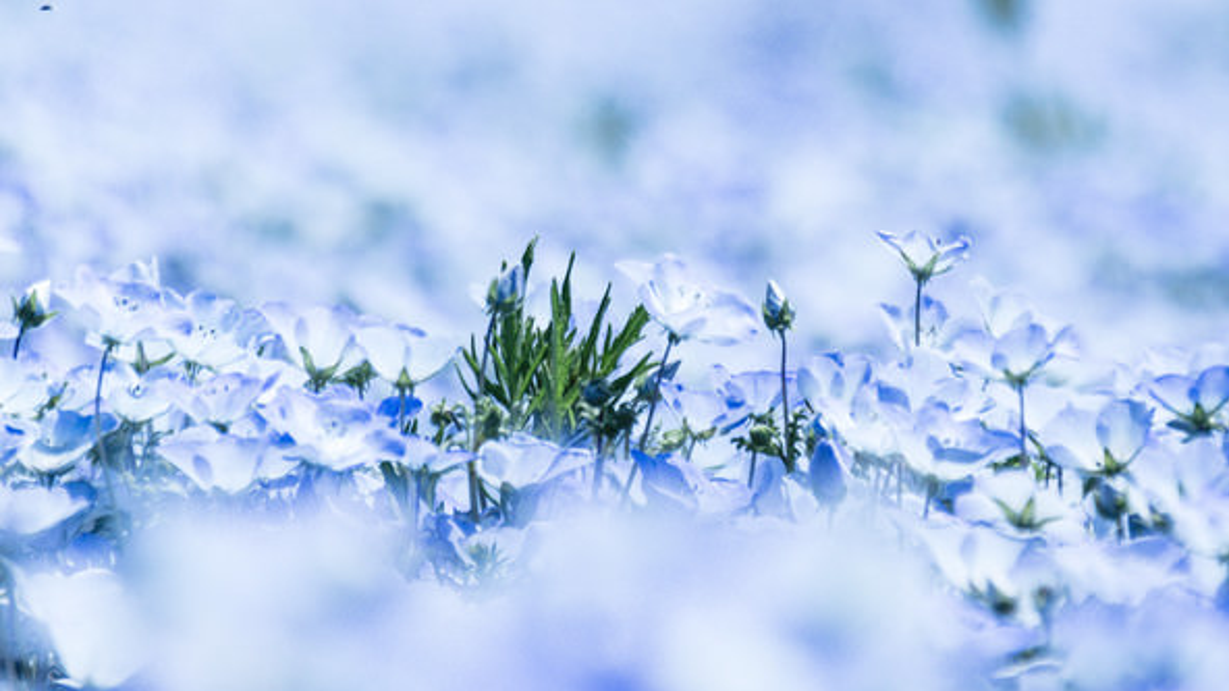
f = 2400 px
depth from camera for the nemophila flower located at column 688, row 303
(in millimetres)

Depth: 488 millimetres.

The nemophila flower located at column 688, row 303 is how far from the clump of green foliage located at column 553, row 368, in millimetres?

Just about 31 millimetres.

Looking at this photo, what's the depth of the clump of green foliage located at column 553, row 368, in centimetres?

It's roughly 49.1 centimetres from the lens.

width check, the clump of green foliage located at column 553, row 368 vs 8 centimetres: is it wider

No

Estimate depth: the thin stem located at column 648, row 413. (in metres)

Roughly 0.495 metres.

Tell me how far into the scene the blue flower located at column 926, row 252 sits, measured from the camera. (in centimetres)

The blue flower located at column 926, row 252 sits about 53.5 centimetres away.

